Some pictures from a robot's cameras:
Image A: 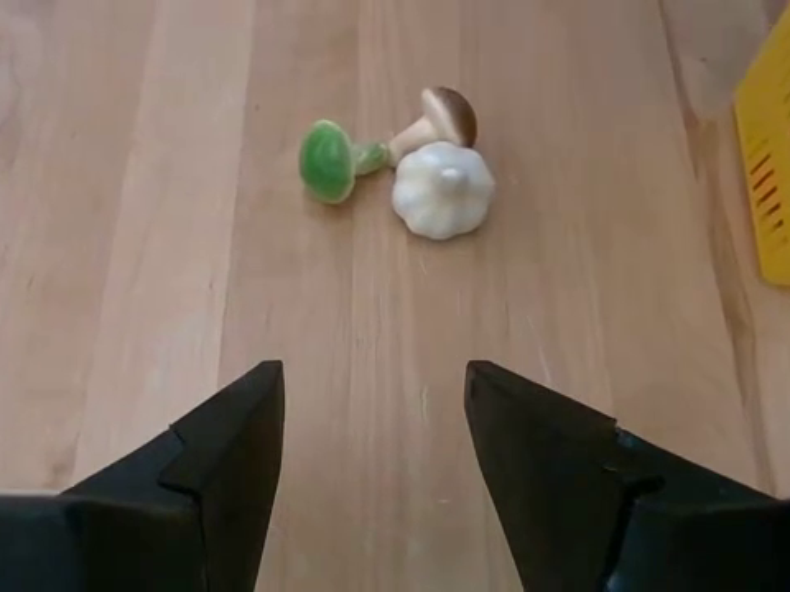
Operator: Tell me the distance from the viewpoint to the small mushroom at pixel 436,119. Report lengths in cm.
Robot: 20.0 centimetres.
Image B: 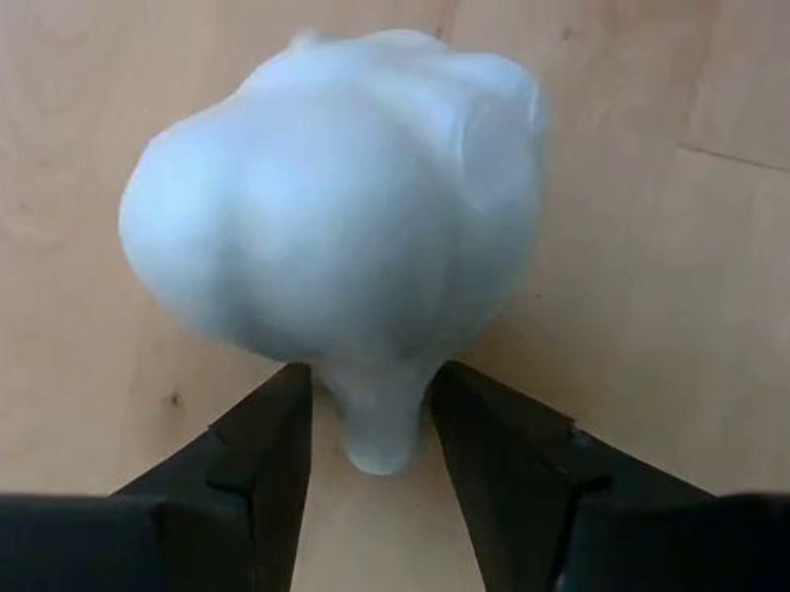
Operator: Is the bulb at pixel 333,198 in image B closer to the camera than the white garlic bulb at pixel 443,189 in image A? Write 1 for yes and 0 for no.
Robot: 1
